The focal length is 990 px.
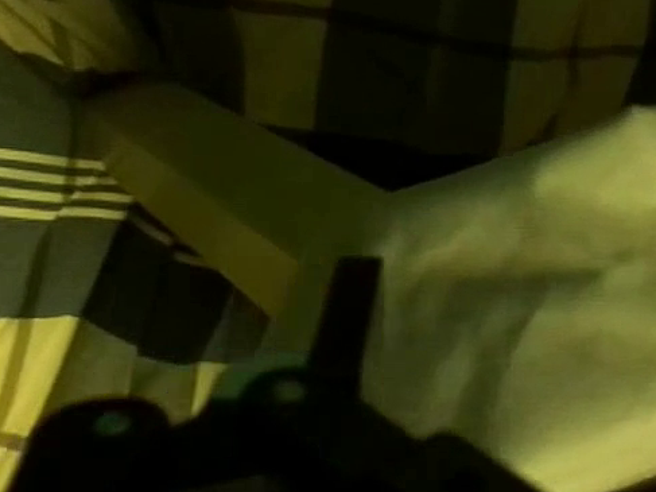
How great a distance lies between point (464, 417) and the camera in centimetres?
24.4

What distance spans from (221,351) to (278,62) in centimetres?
18.4

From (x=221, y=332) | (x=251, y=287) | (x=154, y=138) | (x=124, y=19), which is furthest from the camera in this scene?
(x=221, y=332)

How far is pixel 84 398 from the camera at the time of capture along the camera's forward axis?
0.633 m

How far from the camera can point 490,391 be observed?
0.243 m

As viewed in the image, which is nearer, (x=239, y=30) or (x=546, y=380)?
(x=546, y=380)

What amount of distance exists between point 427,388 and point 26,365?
15.93 inches

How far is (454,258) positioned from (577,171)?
0.039m

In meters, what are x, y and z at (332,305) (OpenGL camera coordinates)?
(0.001, -0.008, -0.140)

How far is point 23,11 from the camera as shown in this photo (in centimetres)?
55.2

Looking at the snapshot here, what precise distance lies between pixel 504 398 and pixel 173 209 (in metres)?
0.290

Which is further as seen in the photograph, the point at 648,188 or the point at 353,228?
the point at 353,228

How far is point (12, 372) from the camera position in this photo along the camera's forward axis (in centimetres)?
59.6

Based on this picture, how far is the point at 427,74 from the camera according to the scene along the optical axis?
0.655 meters

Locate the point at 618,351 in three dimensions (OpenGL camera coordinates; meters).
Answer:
(0.072, -0.026, -0.239)

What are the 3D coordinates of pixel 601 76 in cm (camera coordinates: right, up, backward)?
(21.0, 13.0, -73.4)

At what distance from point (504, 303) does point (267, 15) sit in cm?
40.5

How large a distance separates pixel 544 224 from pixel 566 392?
4.3cm

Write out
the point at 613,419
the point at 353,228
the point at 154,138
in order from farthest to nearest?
the point at 154,138
the point at 353,228
the point at 613,419

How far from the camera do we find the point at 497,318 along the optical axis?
0.248m

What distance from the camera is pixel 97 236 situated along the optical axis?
0.613 m

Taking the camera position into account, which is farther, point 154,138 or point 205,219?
point 154,138

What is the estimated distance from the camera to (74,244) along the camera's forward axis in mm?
605
